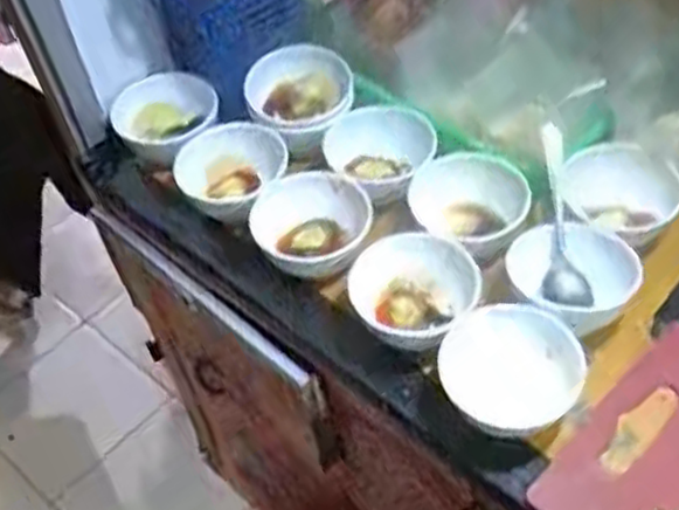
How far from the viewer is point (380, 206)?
71.0 centimetres

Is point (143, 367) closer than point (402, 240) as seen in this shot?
No

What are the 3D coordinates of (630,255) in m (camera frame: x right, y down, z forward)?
(0.207, 0.000, 0.595)

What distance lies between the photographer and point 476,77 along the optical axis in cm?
76.1

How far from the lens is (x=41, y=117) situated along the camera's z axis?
1585 millimetres

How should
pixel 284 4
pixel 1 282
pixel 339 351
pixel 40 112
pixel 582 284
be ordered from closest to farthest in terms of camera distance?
pixel 582 284 < pixel 339 351 < pixel 284 4 < pixel 40 112 < pixel 1 282

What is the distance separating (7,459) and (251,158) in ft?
3.72

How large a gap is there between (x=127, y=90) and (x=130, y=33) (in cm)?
5.5

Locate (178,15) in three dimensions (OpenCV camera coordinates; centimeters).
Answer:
(-14.5, -21.5, 76.8)

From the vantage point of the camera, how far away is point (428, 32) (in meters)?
0.75

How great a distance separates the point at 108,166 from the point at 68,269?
3.952ft

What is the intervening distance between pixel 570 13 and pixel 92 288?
1454 mm

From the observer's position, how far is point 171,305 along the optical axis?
35.29 inches

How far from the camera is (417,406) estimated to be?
2.103 ft

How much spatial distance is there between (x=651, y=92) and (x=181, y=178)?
0.42 m

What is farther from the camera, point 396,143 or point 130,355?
point 130,355

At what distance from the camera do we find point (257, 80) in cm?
76.4

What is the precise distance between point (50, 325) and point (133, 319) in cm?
23.5

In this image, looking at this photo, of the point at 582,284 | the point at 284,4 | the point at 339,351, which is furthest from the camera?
the point at 284,4

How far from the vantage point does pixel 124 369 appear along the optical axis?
161.7cm

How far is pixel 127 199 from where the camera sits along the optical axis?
2.620ft

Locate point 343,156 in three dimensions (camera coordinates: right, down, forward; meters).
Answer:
(0.003, -0.087, 0.743)
